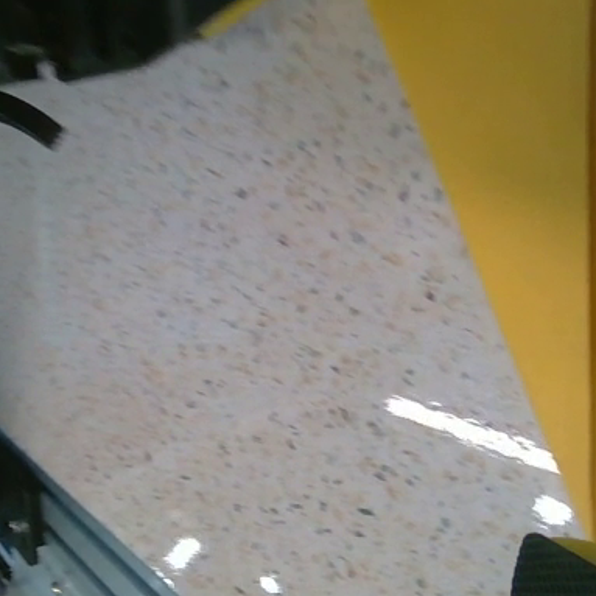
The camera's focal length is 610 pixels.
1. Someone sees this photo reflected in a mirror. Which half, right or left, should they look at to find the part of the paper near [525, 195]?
Left
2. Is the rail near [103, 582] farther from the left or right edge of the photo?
Right
